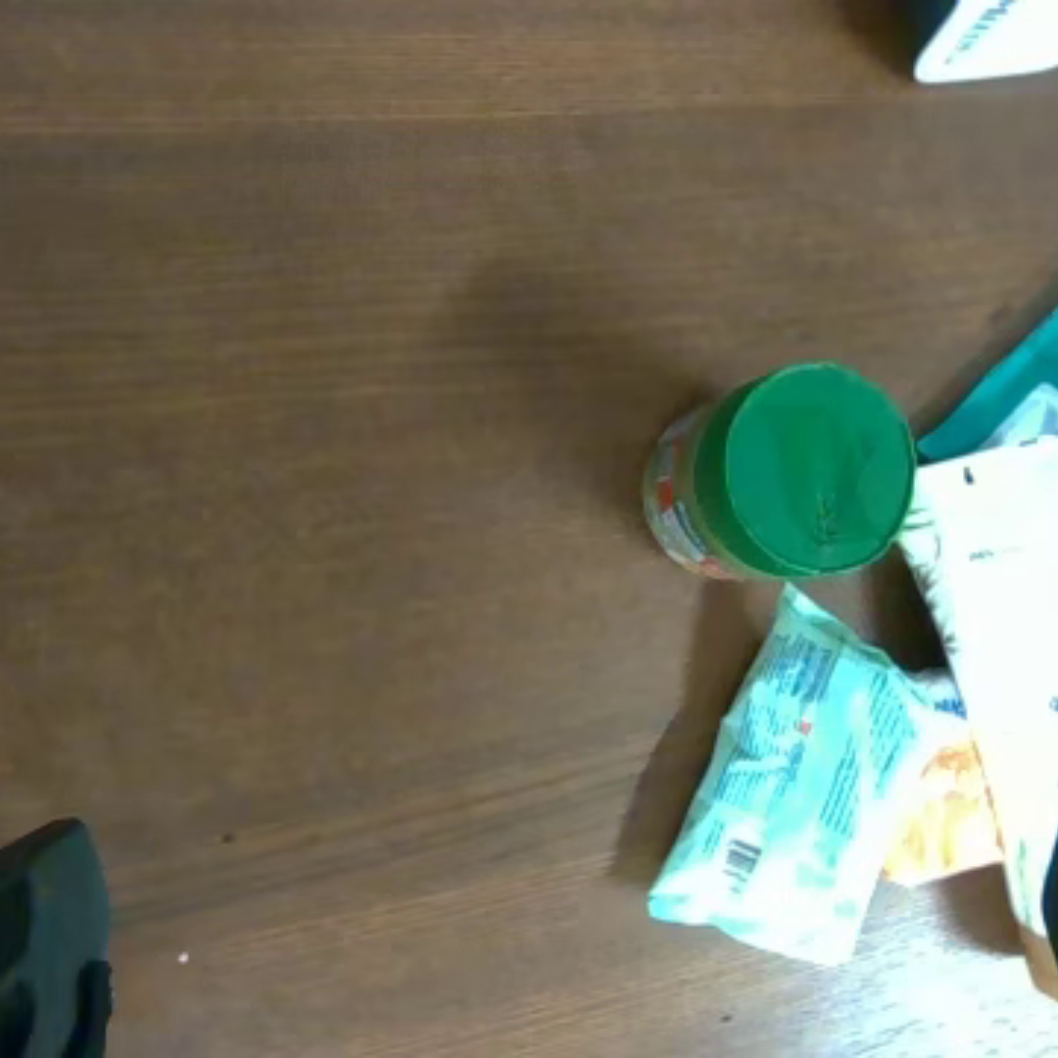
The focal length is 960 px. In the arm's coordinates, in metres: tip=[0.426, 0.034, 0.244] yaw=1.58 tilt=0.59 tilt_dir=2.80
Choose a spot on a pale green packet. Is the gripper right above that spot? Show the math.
Pale green packet: at (771, 868)
Where the gripper would land: (418, 686)
Gap right in the picture ≈ 0.125 m
Gap up in the picture ≈ -0.063 m
Picture right, in the arm's axes = (cos(yaw), sin(yaw)) = (cos(1.58), sin(1.58)) = (-0.009, 1.000)
Picture up, in the arm's axes = (-sin(yaw), cos(yaw)) = (-1.000, -0.009)
Move = gap right × picture right + gap up × picture up = 0.125 × (-0.009, 1.000) + (-0.063) × (-1.000, -0.009) = (0.062, 0.126) m
Goal = tip + move = (0.426, 0.034) + (0.062, 0.126) = (0.488, 0.160) m
Distance to move = √(0.062² + 0.126²) = 0.140 m
Lined up (within 0.02 m)? 0.140 ≥ 0.02, so no
